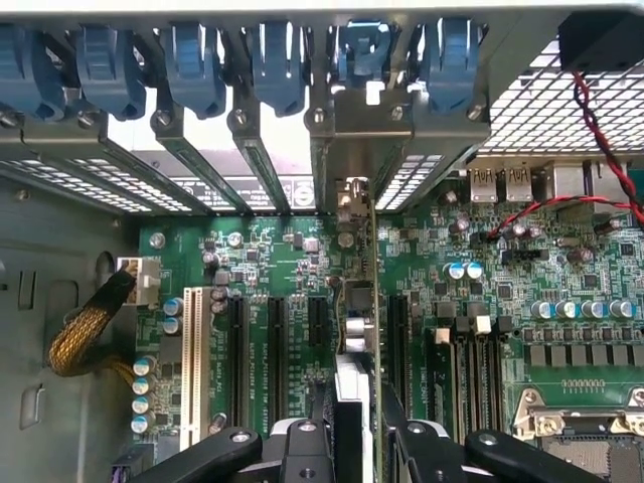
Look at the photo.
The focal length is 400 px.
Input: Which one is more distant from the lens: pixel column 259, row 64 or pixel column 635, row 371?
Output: Pixel column 635, row 371 is further.
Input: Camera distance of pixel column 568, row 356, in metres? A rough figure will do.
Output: Somewhere near 0.20 m.
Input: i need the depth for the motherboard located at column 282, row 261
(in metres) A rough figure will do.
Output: It's roughly 0.21 m from the lens.
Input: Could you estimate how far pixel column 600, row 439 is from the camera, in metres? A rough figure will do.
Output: Pixel column 600, row 439 sits about 0.20 m away.
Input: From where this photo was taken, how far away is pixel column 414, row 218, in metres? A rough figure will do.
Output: 0.21 m.
